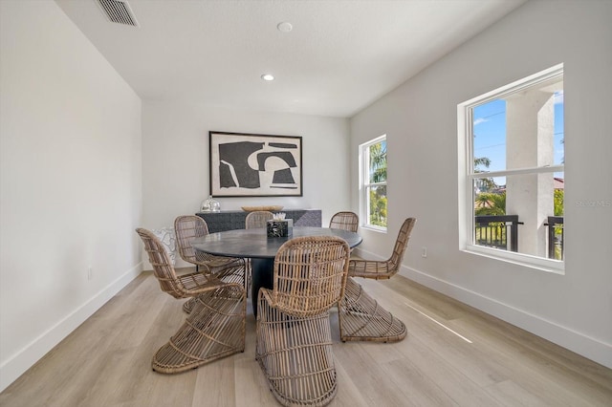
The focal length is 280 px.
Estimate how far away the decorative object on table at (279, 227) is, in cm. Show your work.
Edge pixels: (266, 225), (293, 225)
Actual size ≈ 23.2 cm
Size in pixels = 293 - 266 = 27 px
Depth = focal length · actual size / size in pixels = 280 · 23.2 / 27 = 240.6 cm
